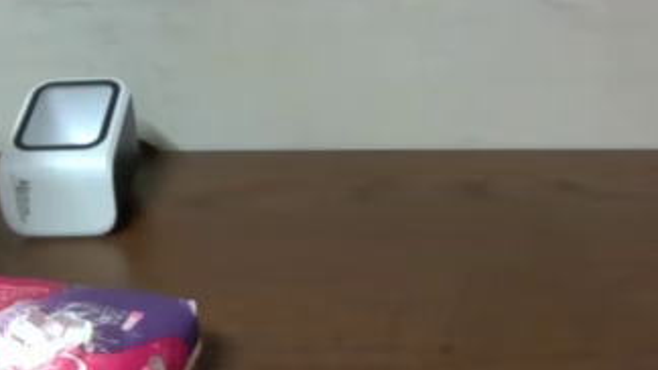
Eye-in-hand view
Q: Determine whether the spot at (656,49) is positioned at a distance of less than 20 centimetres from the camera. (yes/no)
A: No.
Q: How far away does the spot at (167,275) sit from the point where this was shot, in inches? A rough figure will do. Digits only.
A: 17
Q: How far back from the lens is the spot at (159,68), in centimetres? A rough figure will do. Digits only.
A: 57
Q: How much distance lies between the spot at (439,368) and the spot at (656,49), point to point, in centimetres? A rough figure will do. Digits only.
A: 36
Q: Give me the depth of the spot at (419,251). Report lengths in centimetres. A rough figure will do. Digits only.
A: 45
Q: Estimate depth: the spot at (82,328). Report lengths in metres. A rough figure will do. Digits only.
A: 0.28
